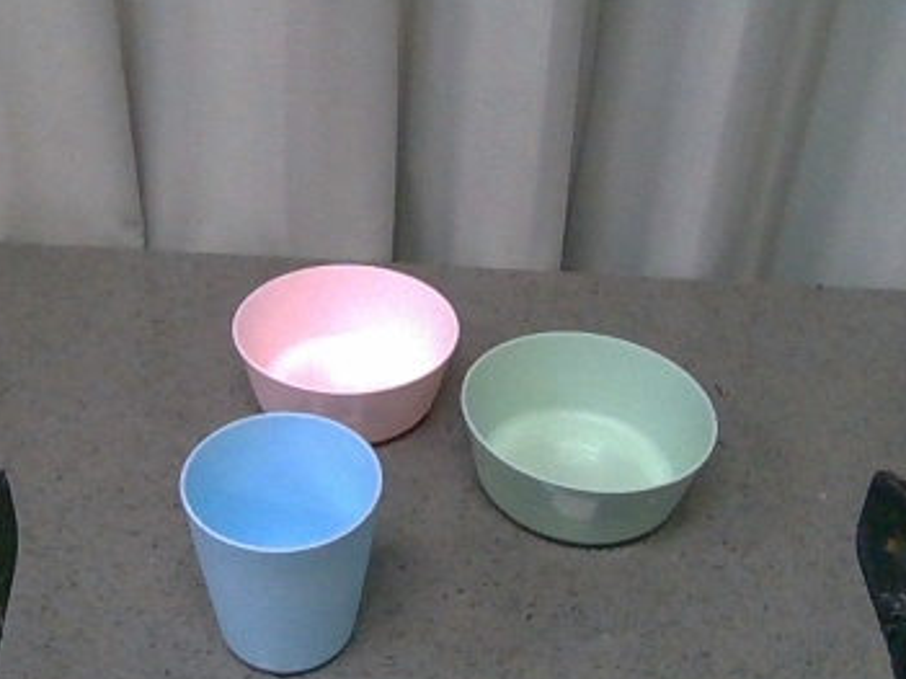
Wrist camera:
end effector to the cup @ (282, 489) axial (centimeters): 25.5
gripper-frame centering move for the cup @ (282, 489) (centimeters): left 3.0, down 23.0
